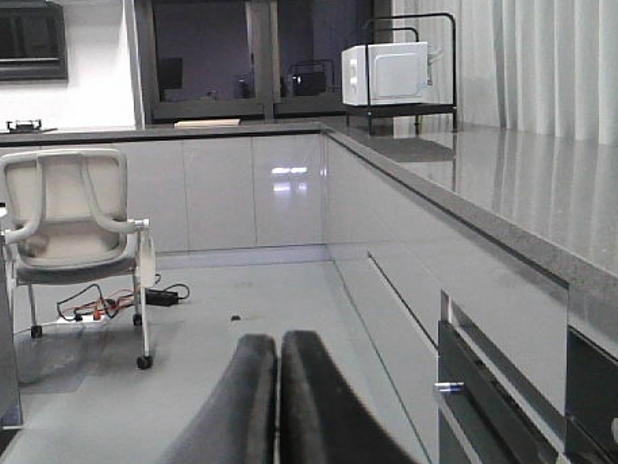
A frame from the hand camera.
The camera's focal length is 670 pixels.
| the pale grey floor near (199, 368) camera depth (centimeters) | 253 |
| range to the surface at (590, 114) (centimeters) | 206 |
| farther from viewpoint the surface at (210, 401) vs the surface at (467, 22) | surface at (467, 22) |
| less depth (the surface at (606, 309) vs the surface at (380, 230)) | surface at (606, 309) |
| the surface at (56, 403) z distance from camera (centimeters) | 226 |
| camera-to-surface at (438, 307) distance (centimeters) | 151 |
